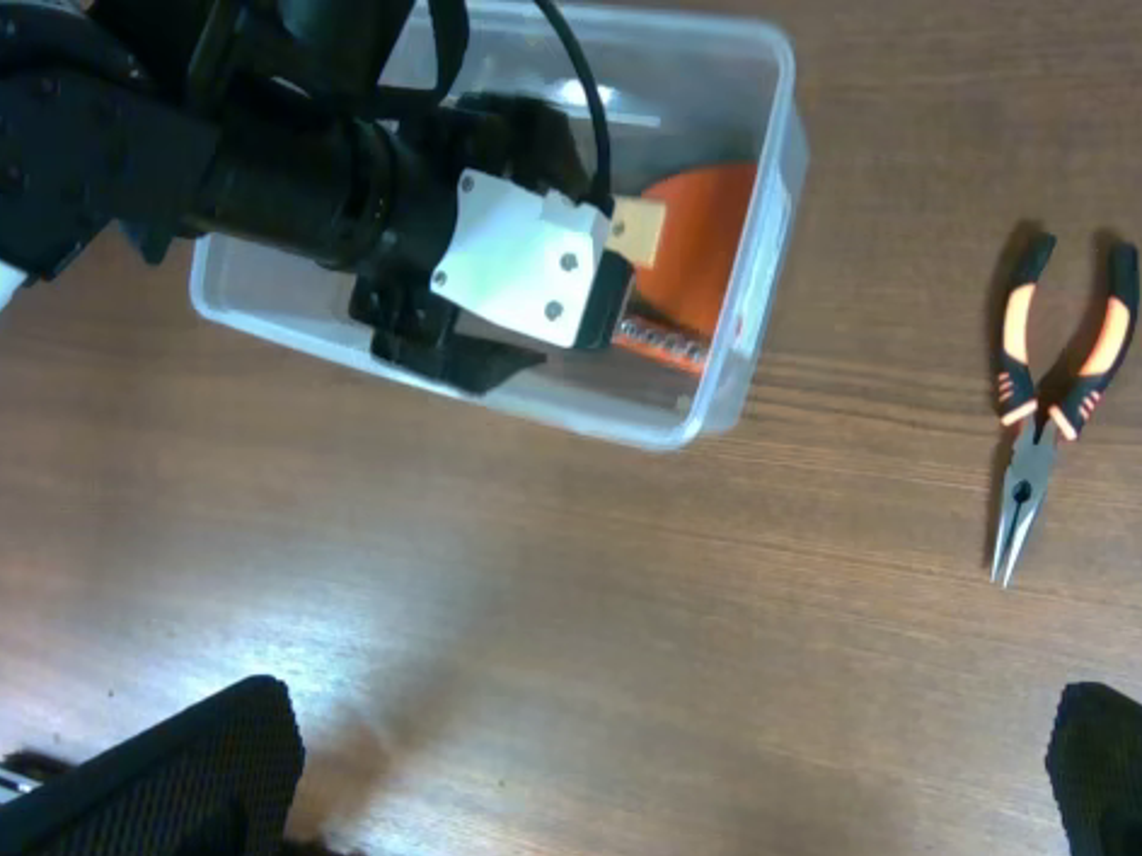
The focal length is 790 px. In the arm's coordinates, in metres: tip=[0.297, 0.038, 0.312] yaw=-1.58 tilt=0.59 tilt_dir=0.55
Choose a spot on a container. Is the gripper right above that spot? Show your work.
Container: at (693, 71)
Going straight down, the gripper lands at: (885, 541)
Error right in the picture ≈ -0.080 m
Error up in the picture ≈ 0.223 m
Picture right, in the arm's axes = (cos(yaw), sin(yaw)) = (cos(-1.58), sin(-1.58)) = (-0.009, -1.000)
Picture up, in the arm's axes = (-sin(yaw), cos(yaw)) = (1.000, -0.009)
Move = error right × picture right + error up × picture up = -0.080 × (-0.009, -1.000) + 0.223 × (1.000, -0.009) = (0.224, 0.078) m
New position = tip + move = (0.297, 0.038) + (0.224, 0.078) = (0.521, 0.116) m
Length of the move = √(0.224² + 0.078²) = 0.237 m
Lined up (within 0.02 m)? 0.237 ≥ 0.02, so no
